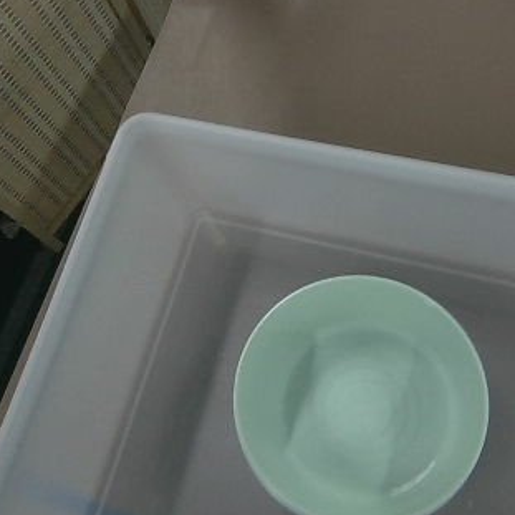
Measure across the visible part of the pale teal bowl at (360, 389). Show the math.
Real size ≈ 11.9 cm
Edges: (234, 403), (487, 403)
Size in pixels = 487 − 234 = 253 px
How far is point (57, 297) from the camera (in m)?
0.357
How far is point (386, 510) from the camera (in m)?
0.371
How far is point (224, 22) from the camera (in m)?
0.530
